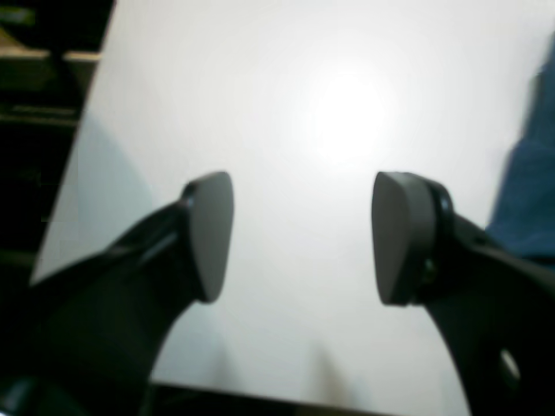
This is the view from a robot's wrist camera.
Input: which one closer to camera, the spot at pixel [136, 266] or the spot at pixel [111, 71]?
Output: The spot at pixel [136, 266].
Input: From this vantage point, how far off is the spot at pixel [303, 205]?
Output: 25.2 cm.
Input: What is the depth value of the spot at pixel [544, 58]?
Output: 24.4 cm.
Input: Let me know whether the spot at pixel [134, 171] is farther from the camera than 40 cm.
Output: No.
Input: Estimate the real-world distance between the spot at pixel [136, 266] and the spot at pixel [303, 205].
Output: 19.0 cm.
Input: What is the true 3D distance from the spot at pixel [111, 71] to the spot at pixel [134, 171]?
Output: 10.8 cm.
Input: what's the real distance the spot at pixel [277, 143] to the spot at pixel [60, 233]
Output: 19.8 cm.
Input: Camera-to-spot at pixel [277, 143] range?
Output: 26.7 cm.
